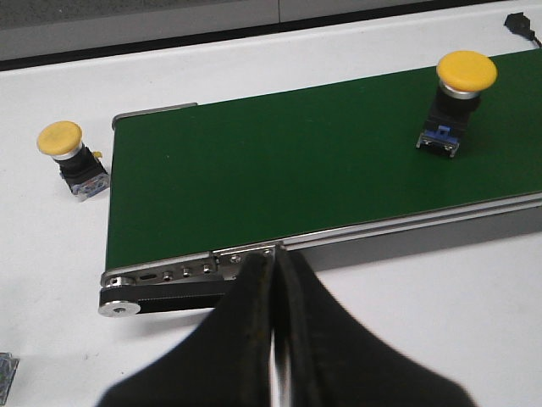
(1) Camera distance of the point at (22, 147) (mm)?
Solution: 463 millimeters
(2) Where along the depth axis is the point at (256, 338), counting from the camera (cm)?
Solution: 7.1 centimeters
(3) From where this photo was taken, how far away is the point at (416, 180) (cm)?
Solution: 32.6 centimeters
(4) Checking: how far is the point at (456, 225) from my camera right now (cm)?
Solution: 37.6 centimeters
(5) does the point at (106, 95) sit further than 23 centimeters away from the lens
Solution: Yes
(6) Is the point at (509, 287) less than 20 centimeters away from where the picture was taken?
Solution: No
